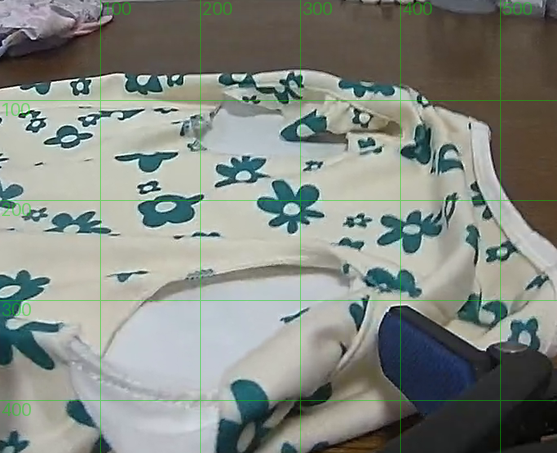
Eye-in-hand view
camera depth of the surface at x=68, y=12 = 56 cm
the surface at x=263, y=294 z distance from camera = 22 cm
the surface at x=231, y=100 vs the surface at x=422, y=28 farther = the surface at x=422, y=28
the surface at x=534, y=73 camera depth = 46 cm
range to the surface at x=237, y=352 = 19 cm
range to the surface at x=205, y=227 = 26 cm
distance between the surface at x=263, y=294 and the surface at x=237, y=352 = 3 cm
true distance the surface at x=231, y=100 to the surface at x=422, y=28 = 31 cm
